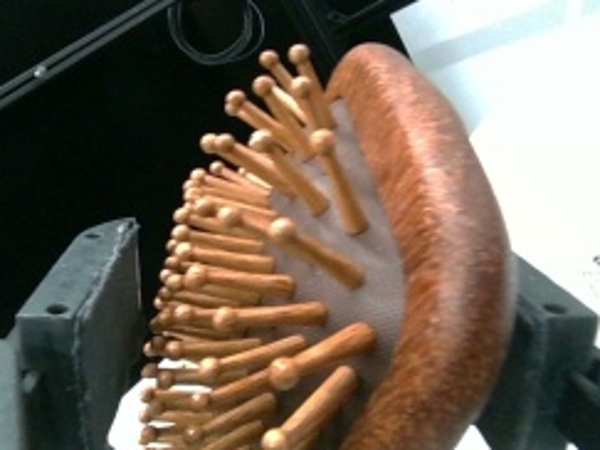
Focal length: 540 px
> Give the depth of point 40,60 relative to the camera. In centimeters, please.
Maybe 118.4 cm.
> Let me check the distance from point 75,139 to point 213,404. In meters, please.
Around 1.287 m.
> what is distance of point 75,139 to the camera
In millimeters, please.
Its depth is about 1239 mm.
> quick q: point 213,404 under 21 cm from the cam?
Yep
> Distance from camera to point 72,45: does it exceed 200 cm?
Nope
